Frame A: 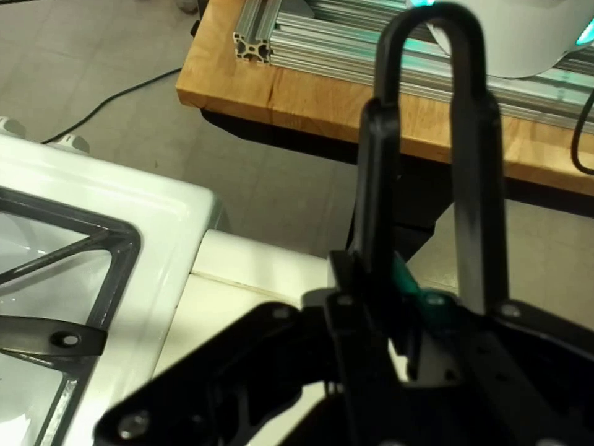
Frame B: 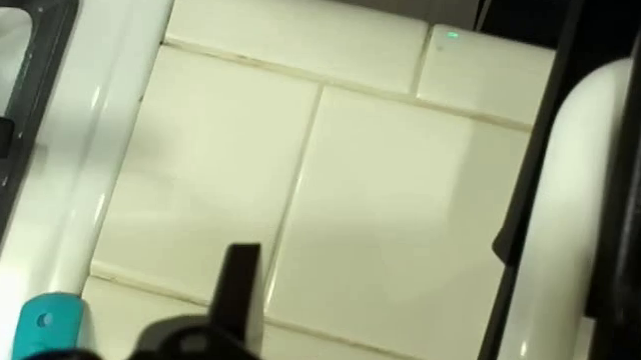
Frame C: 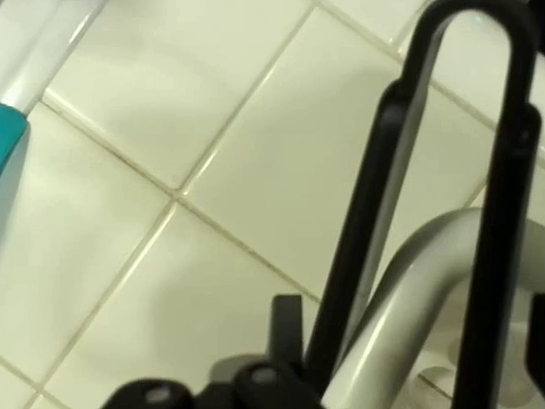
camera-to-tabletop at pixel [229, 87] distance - 0.32 m
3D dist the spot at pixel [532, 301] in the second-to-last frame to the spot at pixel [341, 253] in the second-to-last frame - 0.13 m
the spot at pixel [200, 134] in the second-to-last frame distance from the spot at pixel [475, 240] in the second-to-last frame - 0.13 m
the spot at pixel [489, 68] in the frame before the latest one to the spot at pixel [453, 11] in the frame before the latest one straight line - 1.05 m
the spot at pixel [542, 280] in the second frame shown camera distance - 0.21 m
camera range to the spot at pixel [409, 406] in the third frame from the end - 0.08 m
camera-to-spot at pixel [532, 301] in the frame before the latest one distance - 0.21 m
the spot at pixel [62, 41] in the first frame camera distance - 1.61 m
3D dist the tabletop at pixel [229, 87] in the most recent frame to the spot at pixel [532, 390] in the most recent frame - 0.19 m
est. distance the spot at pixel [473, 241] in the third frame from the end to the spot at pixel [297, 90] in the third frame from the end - 0.37 m
